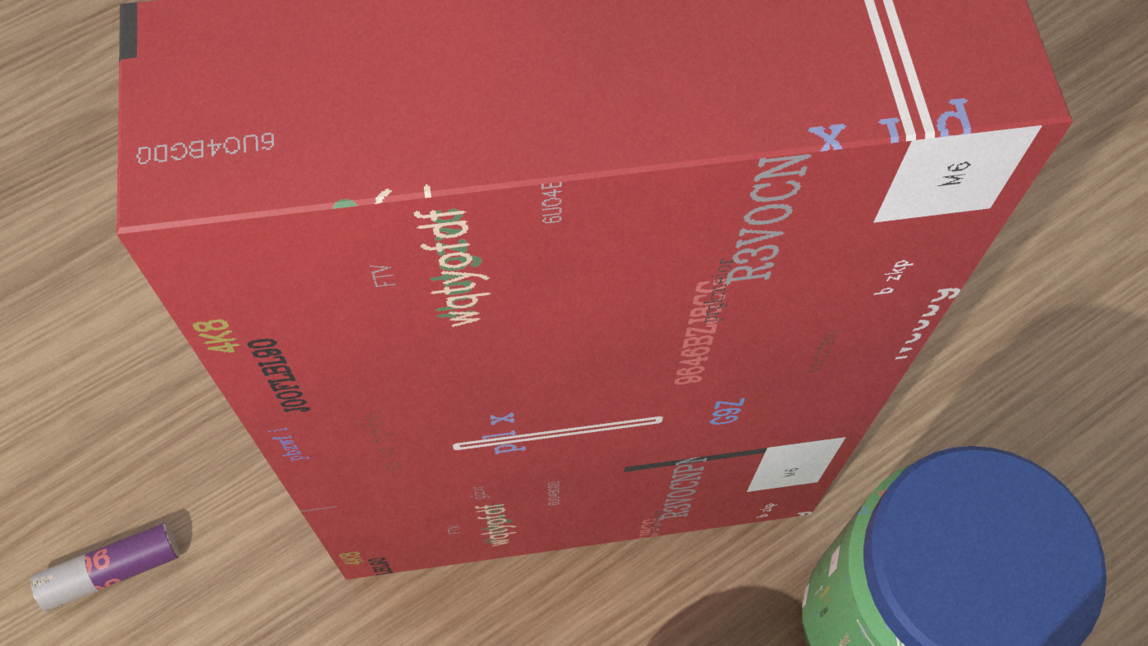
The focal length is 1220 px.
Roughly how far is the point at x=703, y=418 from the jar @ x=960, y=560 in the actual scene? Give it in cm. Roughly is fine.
9 cm
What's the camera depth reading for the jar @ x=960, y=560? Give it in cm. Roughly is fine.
36 cm
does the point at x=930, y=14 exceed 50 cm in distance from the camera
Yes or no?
No
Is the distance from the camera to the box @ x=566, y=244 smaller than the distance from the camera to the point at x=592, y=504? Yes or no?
Yes
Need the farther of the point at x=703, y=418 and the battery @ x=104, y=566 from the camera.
The battery @ x=104, y=566
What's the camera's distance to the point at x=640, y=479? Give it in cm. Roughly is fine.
40 cm
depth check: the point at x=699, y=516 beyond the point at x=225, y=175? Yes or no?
Yes
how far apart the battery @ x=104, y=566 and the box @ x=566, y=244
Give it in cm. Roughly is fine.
28 cm
